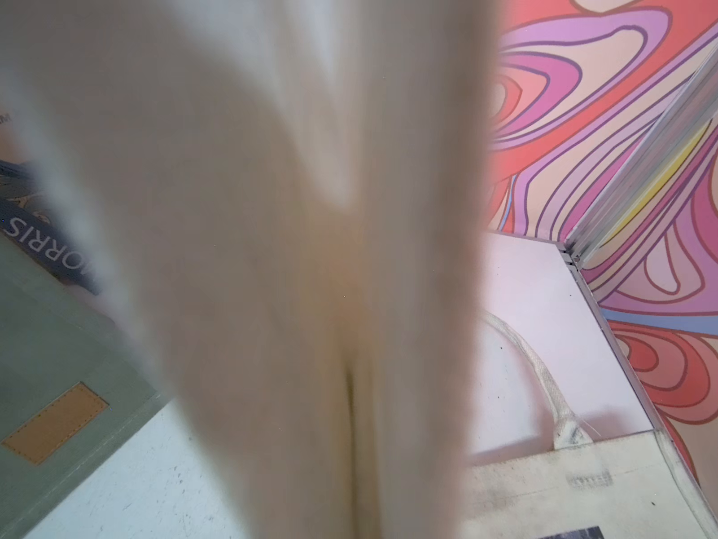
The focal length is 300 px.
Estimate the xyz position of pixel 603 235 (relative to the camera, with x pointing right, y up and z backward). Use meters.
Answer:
(0.438, 0.056, -0.517)

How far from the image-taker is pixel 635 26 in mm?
361

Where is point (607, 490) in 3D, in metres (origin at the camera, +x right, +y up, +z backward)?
(0.230, -0.190, -0.267)

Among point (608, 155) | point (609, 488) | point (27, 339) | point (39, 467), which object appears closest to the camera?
point (27, 339)

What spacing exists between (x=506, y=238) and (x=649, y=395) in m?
0.29

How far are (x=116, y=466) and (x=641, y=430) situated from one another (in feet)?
1.71

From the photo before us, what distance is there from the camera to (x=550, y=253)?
1.707ft

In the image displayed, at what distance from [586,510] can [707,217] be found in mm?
369

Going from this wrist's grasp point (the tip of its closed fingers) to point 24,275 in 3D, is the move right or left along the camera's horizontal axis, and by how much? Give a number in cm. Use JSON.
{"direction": "left", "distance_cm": 20.5}

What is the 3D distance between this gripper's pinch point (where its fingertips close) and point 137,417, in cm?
28.2

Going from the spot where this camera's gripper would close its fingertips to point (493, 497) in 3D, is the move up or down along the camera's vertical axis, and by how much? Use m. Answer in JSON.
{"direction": "down", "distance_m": 0.138}

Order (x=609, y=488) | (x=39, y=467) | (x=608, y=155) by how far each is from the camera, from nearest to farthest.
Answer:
1. (x=39, y=467)
2. (x=609, y=488)
3. (x=608, y=155)

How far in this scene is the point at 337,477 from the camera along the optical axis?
121mm

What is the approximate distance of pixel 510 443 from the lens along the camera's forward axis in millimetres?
299

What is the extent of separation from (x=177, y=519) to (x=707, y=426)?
54.7 centimetres

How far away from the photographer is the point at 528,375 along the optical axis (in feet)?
1.15

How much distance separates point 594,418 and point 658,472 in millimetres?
60

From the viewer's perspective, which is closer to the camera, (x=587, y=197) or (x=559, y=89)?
(x=559, y=89)

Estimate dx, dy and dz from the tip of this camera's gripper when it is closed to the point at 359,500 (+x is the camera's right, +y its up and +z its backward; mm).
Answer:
(-5, -31, -19)

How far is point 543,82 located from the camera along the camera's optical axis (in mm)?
413

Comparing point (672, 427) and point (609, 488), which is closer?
point (609, 488)

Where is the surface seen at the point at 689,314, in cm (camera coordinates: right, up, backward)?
(42.3, -5.3, -36.6)

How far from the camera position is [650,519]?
0.844 ft

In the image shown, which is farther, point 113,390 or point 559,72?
point 559,72

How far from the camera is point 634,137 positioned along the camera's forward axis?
43.9cm

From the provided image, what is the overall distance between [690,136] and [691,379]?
30.5 centimetres

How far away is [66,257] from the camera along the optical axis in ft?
1.21
